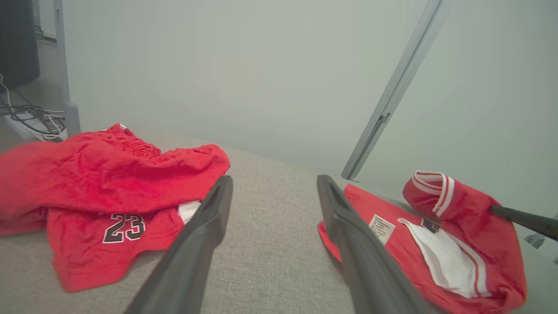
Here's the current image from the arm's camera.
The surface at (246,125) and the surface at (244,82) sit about 14 centimetres from each other.
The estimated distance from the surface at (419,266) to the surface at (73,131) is 100 centimetres.
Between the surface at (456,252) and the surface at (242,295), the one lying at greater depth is the surface at (456,252).
